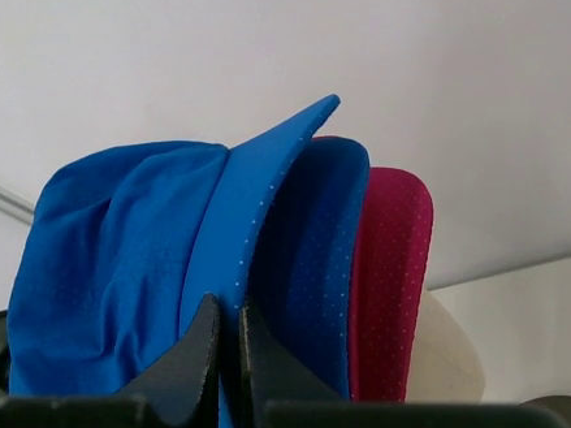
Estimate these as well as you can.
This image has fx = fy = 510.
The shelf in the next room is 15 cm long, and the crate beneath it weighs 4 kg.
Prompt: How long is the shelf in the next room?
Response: The shelf in the next room is 15 cm long.

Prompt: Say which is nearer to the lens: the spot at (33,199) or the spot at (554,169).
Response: The spot at (554,169).

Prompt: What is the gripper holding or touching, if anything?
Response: The gripper's dark fingers are closed on a blue fabric item that looks like a cap.

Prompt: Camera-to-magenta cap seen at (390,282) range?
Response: About 0.172 meters.

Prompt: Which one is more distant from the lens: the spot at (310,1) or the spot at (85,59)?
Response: The spot at (85,59).

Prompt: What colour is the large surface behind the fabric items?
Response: Greyish white

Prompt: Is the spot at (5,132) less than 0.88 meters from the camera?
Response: Yes.

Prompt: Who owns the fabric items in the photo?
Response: The photo can't show who owns them.

